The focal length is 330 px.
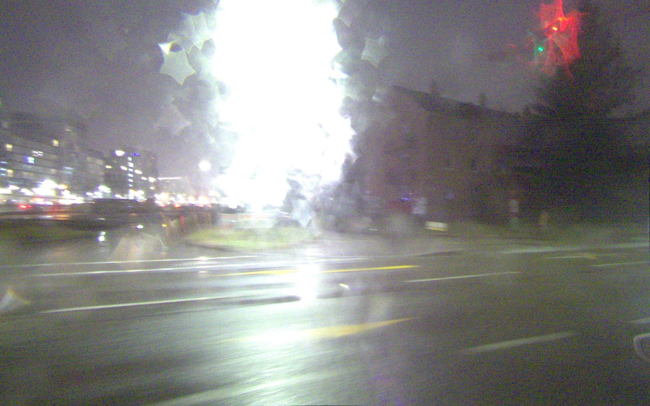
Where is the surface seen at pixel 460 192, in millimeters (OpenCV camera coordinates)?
(12342, -1143, 30898)

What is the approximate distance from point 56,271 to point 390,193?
92.2 feet

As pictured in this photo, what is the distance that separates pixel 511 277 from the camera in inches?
287

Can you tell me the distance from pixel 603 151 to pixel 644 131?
9.86ft

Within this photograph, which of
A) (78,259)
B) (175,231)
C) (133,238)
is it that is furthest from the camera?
(175,231)

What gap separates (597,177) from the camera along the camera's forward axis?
2562 cm

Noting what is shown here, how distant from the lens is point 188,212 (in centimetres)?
3363

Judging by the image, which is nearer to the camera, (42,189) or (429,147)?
(42,189)

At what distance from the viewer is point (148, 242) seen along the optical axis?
1431 centimetres

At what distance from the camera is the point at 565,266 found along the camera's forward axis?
874 cm

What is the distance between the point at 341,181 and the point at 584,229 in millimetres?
41372

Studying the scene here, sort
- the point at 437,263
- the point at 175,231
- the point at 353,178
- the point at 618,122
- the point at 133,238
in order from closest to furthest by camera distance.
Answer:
the point at 437,263 → the point at 133,238 → the point at 175,231 → the point at 618,122 → the point at 353,178

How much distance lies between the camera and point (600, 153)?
84.5 ft

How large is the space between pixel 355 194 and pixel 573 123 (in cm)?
3355

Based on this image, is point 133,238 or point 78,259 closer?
point 78,259

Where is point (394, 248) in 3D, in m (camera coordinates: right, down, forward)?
(2.31, 1.43, 11.44)

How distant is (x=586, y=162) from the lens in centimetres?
2536

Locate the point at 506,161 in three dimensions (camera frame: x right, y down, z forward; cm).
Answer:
(1846, -439, 3434)

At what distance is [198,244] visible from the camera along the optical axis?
1304 cm

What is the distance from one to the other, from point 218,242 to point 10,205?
4978cm

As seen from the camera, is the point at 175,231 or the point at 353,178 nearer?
the point at 175,231

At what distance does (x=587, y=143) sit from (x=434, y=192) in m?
12.2

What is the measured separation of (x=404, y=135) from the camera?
96.9 ft
